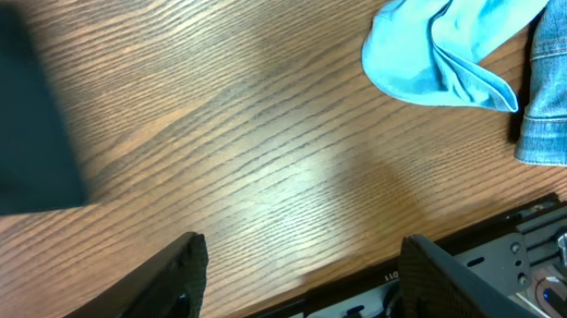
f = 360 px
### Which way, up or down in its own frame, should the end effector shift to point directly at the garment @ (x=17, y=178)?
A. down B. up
A.

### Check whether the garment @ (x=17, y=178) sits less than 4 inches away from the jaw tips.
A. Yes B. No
B.

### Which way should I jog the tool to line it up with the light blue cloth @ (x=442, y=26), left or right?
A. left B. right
B.

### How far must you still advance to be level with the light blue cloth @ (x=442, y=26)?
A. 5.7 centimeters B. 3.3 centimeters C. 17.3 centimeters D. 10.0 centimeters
C.

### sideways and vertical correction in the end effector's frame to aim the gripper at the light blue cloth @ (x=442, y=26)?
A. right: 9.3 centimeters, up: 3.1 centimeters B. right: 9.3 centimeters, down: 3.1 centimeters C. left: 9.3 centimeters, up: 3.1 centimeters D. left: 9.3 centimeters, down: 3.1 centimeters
A.

